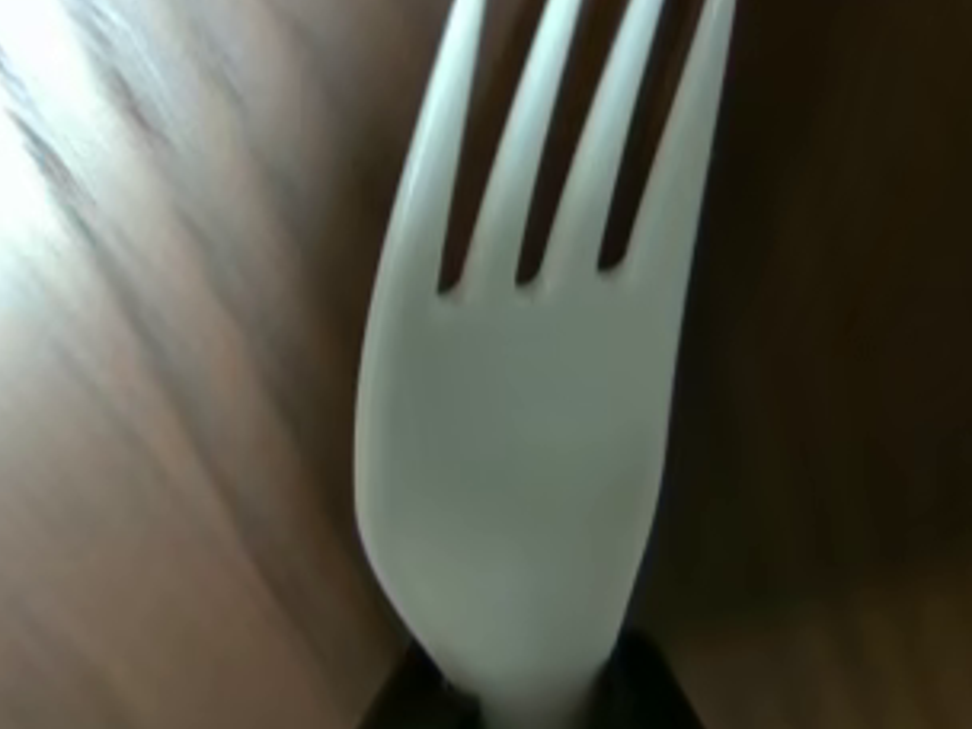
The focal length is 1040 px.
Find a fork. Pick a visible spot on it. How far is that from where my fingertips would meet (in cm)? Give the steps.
Where the fingertips would meet: pixel (502, 688), depth ≈ 9.5 cm
Fork: pixel (516, 385), depth ≈ 8.1 cm
Forward = object depth - fingertip depth = 8.1 - 9.5 = -1.4 cm
Right of the fingertips ≈ 0.1 cm
Down from the fingertips ≈ -2.9 cm
Distance = √(forward² + right² + down²) = √((-1.4)² + 0.1² + (-2.9)²) = 3.2 cm
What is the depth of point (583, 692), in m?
0.087
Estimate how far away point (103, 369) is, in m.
0.085
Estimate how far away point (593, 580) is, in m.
0.088
